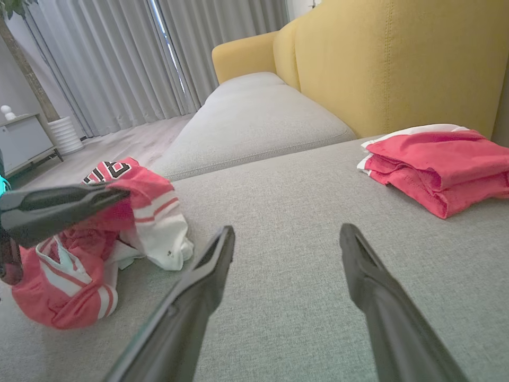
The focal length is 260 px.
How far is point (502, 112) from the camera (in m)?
0.589
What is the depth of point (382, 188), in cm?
30.5
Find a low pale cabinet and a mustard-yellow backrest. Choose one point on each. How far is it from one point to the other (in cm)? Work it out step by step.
Low pale cabinet: pixel (18, 140), depth ≈ 207.8 cm
Mustard-yellow backrest: pixel (400, 59), depth ≈ 51.8 cm
Gap across the image ≈ 246.3 cm
Depth gap = 207.8 - 51.8 = 156.0 cm
Distance = √(gap across the image² + depth gap²) = √(246.3² + 156.0²) = 291.5 cm
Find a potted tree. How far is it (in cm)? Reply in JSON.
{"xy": [28, 69], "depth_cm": 244.1}
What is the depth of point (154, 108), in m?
3.362
